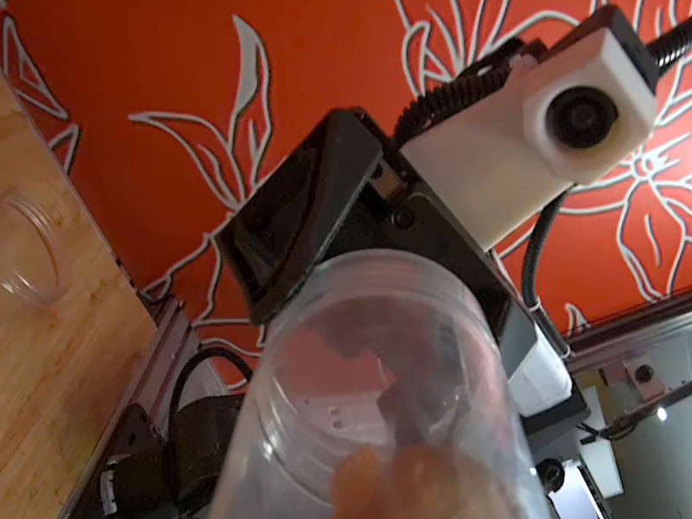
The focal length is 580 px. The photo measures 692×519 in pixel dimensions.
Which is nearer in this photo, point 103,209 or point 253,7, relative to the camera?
point 253,7

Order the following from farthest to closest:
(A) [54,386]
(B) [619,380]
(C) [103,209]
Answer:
(B) [619,380] > (C) [103,209] > (A) [54,386]

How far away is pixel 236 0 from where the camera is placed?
68.0 cm

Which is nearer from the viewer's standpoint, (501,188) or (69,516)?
(501,188)

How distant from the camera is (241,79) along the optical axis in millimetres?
710

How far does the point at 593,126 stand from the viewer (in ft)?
0.690

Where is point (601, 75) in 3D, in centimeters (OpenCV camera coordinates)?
(8.5, -5.7, 19.9)

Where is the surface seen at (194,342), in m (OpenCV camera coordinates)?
(-0.209, 0.110, 0.811)

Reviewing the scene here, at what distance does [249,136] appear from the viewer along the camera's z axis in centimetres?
73.5

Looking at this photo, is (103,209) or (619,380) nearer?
(103,209)

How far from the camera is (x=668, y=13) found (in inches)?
27.00

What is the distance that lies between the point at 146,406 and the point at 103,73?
1.190 ft

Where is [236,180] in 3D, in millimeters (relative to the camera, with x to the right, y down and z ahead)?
(-136, -90, 754)

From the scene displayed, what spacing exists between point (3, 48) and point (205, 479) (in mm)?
518

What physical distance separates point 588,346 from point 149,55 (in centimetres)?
67.4

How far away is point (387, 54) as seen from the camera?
2.301ft

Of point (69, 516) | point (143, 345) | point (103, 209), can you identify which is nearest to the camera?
point (69, 516)

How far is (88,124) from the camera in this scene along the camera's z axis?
0.726 m

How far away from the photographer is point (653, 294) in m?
0.821

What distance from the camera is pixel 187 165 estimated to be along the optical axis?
74.7cm

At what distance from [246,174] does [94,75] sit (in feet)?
0.652

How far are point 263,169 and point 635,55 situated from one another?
1.905ft

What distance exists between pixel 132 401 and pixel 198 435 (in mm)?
139
